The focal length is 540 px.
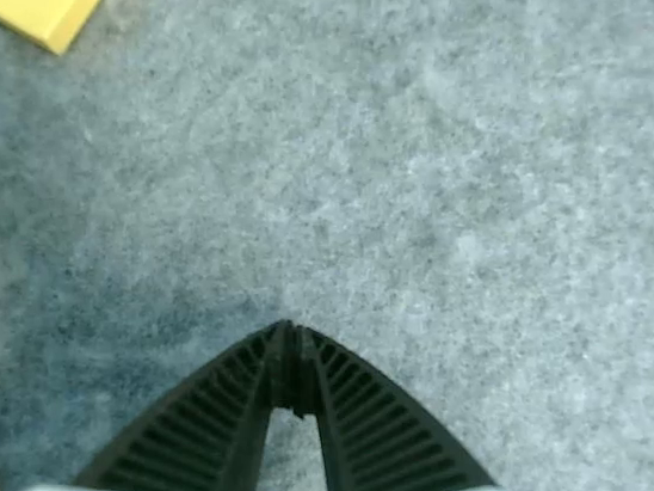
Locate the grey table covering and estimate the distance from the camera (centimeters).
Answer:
(472, 189), 13.9 centimeters

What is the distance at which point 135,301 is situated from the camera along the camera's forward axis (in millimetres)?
139

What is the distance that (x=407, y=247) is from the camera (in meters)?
0.138

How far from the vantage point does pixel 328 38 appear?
145mm

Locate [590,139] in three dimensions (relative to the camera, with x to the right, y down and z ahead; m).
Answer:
(0.068, -0.028, 0.139)

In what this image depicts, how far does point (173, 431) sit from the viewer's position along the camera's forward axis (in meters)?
0.091

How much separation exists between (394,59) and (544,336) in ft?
0.267

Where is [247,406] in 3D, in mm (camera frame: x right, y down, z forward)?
(-14, 29, 96)

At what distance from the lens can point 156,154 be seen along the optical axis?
0.143m

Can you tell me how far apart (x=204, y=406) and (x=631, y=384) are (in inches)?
4.02

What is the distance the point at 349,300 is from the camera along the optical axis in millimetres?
137

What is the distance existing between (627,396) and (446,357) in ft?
0.144

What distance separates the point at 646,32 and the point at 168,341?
149 millimetres

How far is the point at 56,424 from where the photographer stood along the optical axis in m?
0.137

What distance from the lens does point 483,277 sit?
136mm
